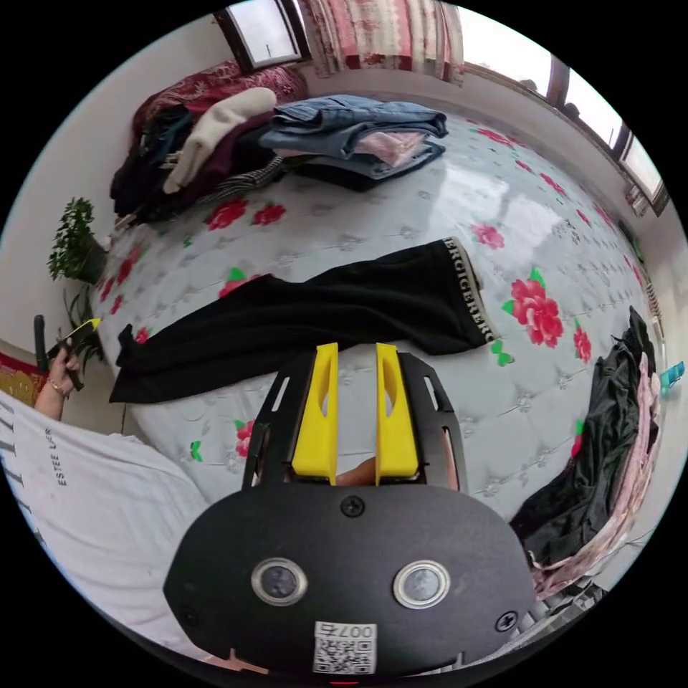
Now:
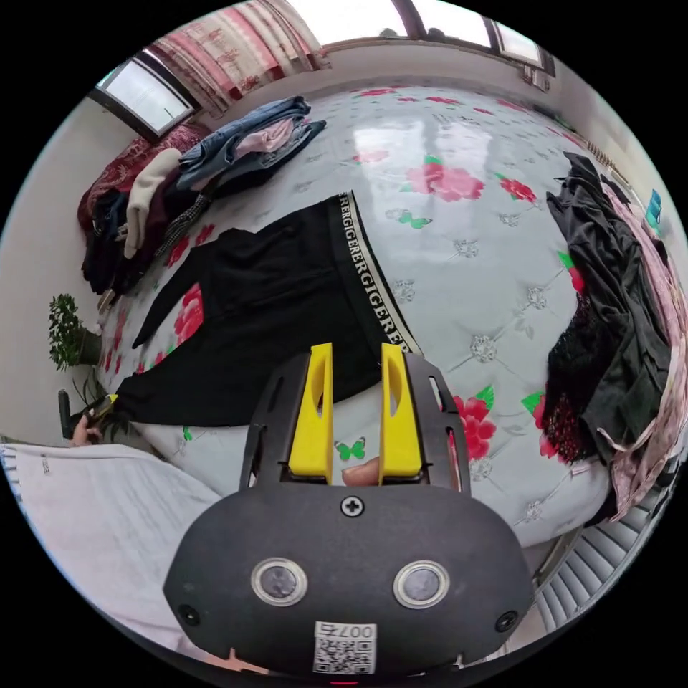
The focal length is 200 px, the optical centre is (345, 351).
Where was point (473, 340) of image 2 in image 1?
[490, 478]
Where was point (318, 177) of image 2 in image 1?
[428, 229]
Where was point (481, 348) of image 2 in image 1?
[491, 485]
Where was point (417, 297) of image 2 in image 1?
[472, 434]
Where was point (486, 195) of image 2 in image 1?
[559, 344]
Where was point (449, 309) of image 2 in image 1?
[488, 452]
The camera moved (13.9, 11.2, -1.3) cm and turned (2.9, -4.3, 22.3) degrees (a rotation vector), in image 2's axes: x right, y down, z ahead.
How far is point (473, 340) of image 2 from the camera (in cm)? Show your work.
Match in image 1: (490, 478)
Lens distortion: too large to triangulate
Depth by eye ≈ 20.0 cm
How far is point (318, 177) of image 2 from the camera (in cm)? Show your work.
Match in image 1: (428, 229)
Lens distortion: too large to triangulate
Depth by eye ≈ 32.9 cm
